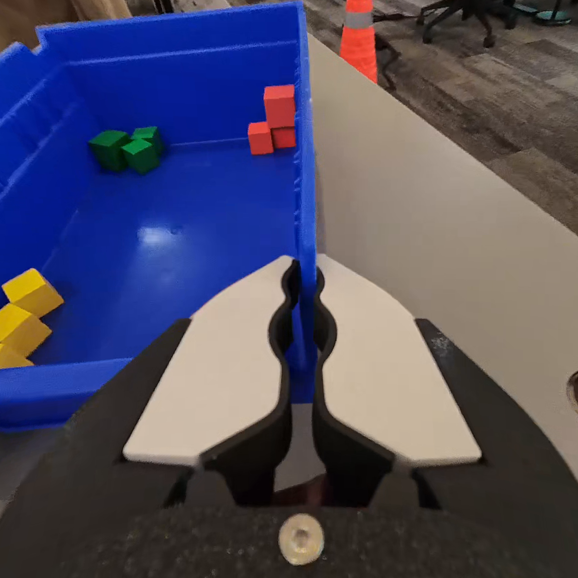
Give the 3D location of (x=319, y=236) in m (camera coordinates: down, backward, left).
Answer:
(-0.039, -0.266, -0.023)

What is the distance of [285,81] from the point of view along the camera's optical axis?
320 mm

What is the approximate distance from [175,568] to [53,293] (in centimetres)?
23.3

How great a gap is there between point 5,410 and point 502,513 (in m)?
0.173

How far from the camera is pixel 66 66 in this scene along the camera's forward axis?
31.1 cm

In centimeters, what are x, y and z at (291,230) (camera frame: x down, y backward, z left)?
(-4.3, -26.6, -0.3)

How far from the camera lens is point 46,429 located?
0.641 feet

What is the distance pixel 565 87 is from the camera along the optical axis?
71.97 inches

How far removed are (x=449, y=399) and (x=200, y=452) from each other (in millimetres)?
49

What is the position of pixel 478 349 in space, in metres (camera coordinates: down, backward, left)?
(0.033, -0.195, -0.104)

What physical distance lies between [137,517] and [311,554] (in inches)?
1.04

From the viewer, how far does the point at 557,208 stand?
4.202 ft

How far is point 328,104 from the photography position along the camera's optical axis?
400 mm

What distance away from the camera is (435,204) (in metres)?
0.274

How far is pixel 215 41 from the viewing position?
30.3 centimetres

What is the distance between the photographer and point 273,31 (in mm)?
295
